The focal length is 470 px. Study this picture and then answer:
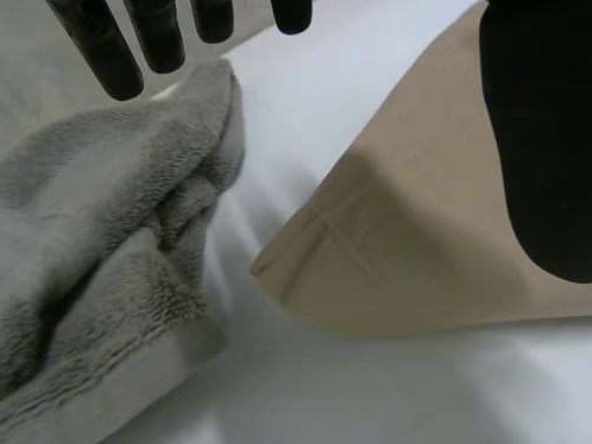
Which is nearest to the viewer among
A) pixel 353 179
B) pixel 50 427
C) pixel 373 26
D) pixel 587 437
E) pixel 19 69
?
pixel 587 437

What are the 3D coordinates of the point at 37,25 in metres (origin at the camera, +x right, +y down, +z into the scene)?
(-0.290, -0.221, 0.515)

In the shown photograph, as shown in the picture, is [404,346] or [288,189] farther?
[288,189]

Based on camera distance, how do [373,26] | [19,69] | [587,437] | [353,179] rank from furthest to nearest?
1. [19,69]
2. [373,26]
3. [353,179]
4. [587,437]

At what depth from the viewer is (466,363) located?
0.493 ft

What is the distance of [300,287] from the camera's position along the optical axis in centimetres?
20.6

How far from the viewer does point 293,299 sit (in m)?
0.202

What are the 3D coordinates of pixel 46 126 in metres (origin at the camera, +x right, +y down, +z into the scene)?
(-0.148, -0.057, 0.276)

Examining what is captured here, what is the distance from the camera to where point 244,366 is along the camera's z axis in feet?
0.610

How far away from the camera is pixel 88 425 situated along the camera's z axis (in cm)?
16.0

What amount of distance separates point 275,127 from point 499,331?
0.226m

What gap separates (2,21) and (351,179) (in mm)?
482

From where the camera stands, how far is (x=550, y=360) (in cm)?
14.1

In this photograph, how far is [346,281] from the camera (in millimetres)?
197

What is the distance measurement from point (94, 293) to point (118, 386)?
0.045m

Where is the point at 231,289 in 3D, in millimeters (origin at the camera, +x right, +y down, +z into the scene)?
(-31, 32, 224)

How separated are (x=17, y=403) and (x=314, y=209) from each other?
14.5cm

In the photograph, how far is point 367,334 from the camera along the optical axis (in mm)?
173

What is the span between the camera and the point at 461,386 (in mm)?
146

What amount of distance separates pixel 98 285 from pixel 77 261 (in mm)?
16

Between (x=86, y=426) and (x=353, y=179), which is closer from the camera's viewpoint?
(x=86, y=426)

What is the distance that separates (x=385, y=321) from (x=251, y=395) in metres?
0.057

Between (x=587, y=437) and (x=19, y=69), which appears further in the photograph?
(x=19, y=69)
